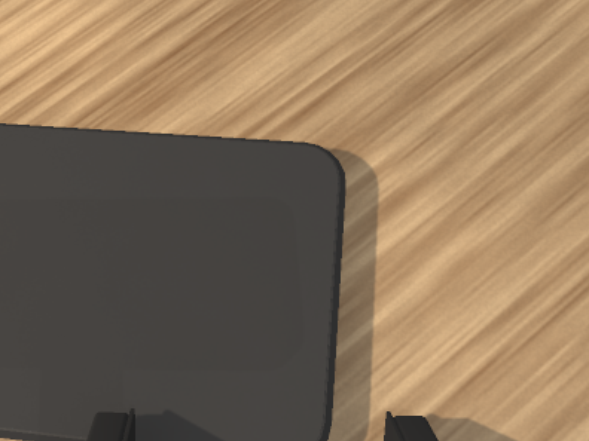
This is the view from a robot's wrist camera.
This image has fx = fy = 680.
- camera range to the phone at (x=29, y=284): 15.3 cm
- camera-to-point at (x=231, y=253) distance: 15.6 cm
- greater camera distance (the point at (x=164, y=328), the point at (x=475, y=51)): the point at (x=475, y=51)
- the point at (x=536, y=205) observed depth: 17.0 cm
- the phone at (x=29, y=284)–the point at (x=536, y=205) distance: 12.2 cm
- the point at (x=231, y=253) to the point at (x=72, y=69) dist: 7.4 cm
